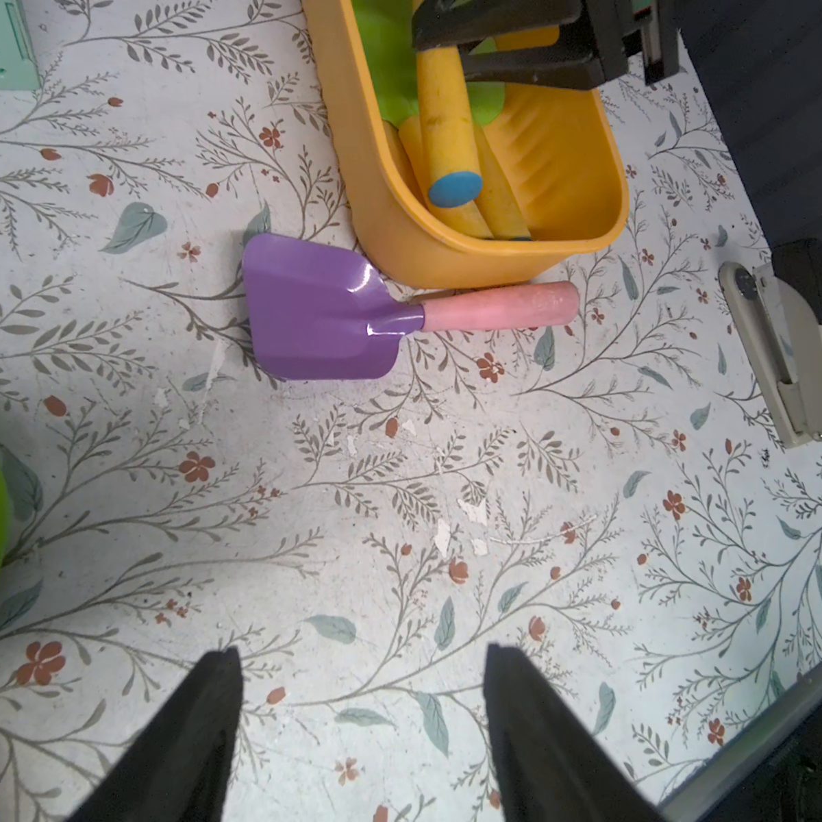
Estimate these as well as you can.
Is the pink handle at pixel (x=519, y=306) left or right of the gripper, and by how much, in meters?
0.095 m to the right
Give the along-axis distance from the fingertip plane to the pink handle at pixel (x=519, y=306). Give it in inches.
7.9 in
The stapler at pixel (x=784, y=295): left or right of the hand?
right
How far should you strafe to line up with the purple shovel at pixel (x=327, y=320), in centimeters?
1.5 cm to the left
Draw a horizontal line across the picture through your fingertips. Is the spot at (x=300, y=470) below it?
no
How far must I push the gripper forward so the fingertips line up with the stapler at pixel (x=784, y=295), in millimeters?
296 mm
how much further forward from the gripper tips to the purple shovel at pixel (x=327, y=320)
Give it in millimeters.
176 mm
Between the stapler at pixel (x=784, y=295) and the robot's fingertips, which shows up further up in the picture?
the stapler at pixel (x=784, y=295)
